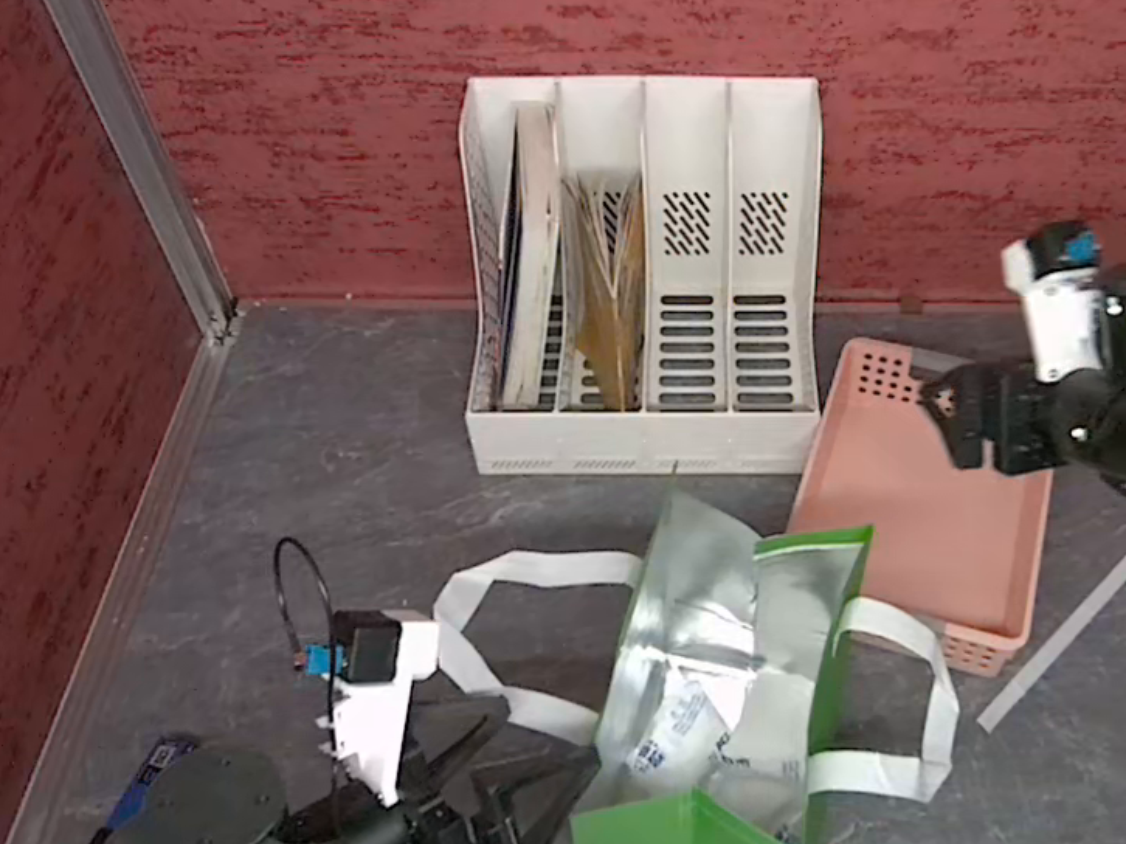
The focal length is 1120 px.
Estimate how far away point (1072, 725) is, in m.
0.93
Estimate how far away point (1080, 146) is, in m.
1.11
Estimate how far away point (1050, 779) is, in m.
0.90
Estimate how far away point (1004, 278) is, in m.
0.70
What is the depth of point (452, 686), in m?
0.69
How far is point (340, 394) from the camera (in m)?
1.16
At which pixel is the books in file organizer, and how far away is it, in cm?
(554, 228), 95.6 cm
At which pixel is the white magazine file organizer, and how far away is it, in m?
(650, 297), 1.221 m
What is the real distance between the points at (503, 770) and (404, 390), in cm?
67.3
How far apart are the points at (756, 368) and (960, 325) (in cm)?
23.5
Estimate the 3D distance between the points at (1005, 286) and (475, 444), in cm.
54.9
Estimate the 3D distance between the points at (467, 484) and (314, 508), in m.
0.15
